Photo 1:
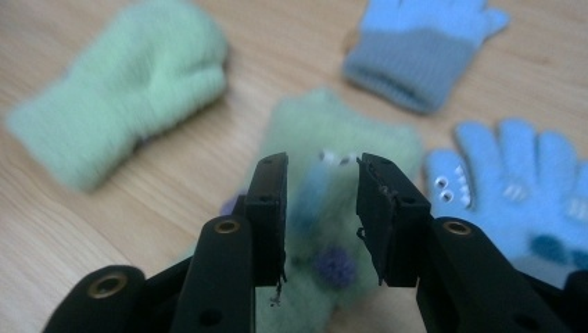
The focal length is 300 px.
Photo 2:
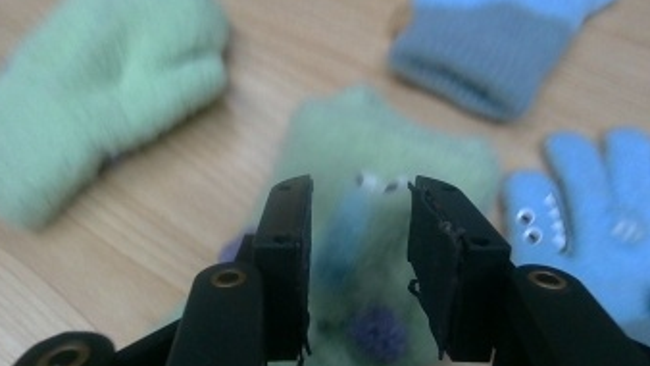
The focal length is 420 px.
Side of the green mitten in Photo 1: left.
